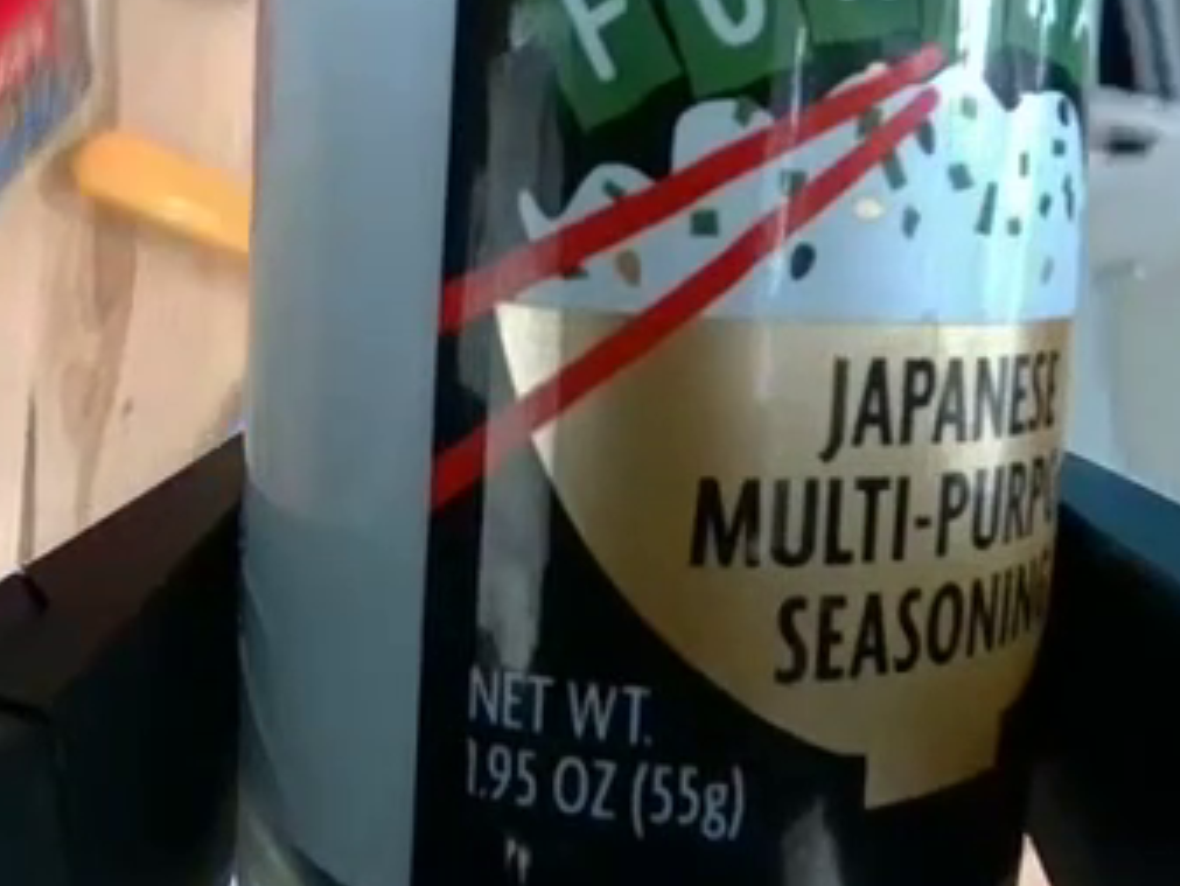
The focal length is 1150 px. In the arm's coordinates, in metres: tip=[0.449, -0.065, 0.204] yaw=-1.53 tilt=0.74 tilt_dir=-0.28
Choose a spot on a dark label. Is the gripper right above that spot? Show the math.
Dark label: at (688, 330)
Going straight down, the gripper lands at: (635, 483)
Error right in the image: about -0.016 m, after correcting for the viewing angle (in raw pixels, the point is right of the landing spot)
Error up in the image: about 0.000 m
Image right, in the arm's axes = (cos(yaw), sin(yaw)) = (cos(-1.53), sin(-1.53)) = (0.041, -0.999)
Image up, in the arm's axes = (-sin(yaw), cos(yaw)) = (0.999, 0.041)
Move = error right * image right + error up * image up = -0.016 * (0.041, -0.999) + 0.000 * (0.999, 0.041) = (-0.001, 0.016) m
New position = tip + move = (0.449, -0.065) + (-0.001, 0.016) = (0.448, -0.049) m
Distance to move = sqrt((-0.001)^2 + 0.016^2) = 0.016 m
Lined up (within 0.02 m)? 0.016 < 0.02, so yes
